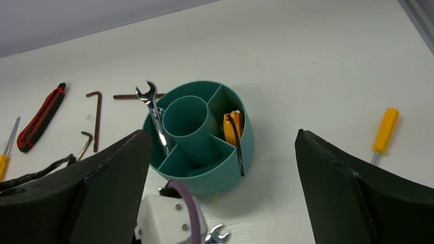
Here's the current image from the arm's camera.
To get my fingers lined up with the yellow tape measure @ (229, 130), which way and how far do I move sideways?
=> Right by 10 mm
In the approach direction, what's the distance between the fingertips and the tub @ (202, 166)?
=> Roughly 125 mm
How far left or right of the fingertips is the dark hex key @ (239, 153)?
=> Right by 20 mm
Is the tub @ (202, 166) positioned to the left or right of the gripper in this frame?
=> Left
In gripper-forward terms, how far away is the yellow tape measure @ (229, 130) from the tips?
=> Roughly 139 mm
